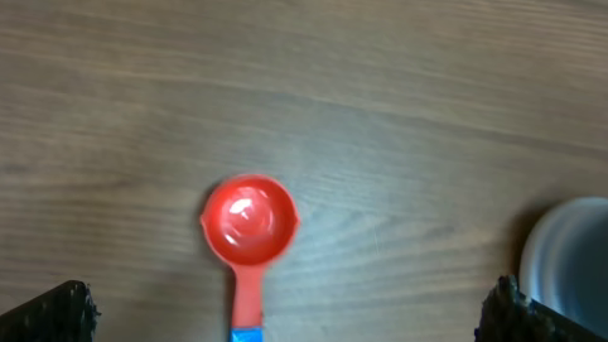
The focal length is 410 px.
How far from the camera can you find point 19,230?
277mm

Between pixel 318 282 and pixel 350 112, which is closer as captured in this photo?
pixel 318 282

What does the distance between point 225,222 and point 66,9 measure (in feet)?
0.683

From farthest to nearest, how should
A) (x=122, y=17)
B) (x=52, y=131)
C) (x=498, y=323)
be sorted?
1. (x=122, y=17)
2. (x=52, y=131)
3. (x=498, y=323)

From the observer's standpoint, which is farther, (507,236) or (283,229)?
(507,236)

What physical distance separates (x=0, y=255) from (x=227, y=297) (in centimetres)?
15.6

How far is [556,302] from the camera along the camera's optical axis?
0.317 m

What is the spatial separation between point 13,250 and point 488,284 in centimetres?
36.4

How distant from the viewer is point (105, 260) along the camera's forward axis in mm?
286

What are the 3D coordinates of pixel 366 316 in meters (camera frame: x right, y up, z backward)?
(0.048, -0.112, -0.322)

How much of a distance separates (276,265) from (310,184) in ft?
0.224

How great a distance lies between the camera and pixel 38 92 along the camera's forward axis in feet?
0.966

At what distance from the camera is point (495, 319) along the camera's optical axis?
0.093m

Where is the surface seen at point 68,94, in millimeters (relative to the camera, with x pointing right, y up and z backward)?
(-176, 58, -299)

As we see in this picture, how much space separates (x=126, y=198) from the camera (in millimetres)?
296

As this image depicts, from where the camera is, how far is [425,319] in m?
0.332

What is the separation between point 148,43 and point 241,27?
77mm

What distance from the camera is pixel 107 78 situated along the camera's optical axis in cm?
30.7

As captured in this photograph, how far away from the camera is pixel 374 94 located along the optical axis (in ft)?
1.169

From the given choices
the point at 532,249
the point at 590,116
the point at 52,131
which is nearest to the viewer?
the point at 52,131

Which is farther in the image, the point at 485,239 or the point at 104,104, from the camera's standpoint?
the point at 485,239

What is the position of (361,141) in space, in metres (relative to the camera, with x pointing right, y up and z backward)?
(0.048, 0.025, -0.346)

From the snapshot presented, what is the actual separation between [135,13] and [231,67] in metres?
0.087
